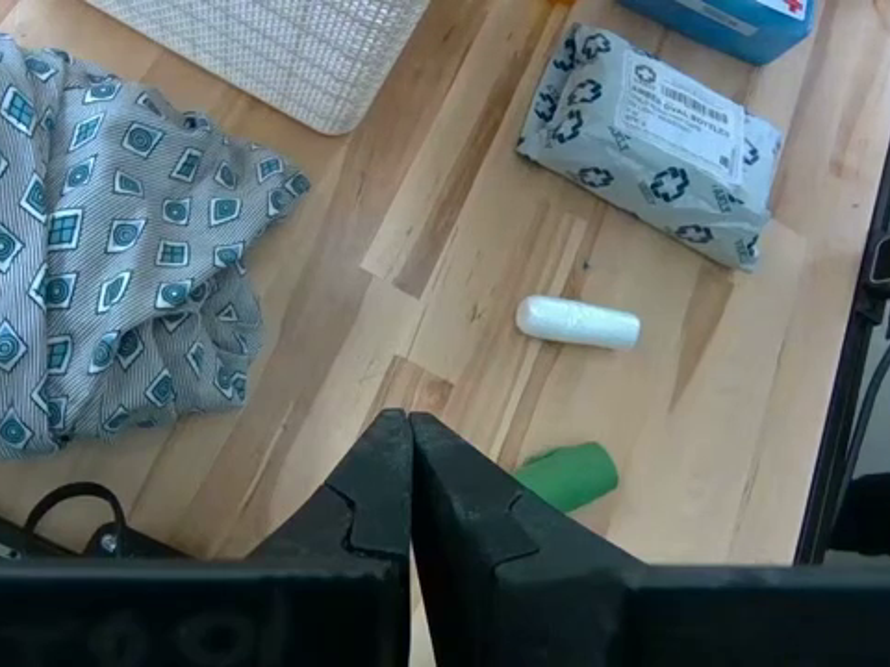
(1) Would cropping away the right half of the photo leave the wipes pack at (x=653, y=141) in it?
Solution: no
(2) If this picture were rotated 90 degrees counterclockwise, which of the wipes pack or the white tube would be further left?
Solution: the wipes pack
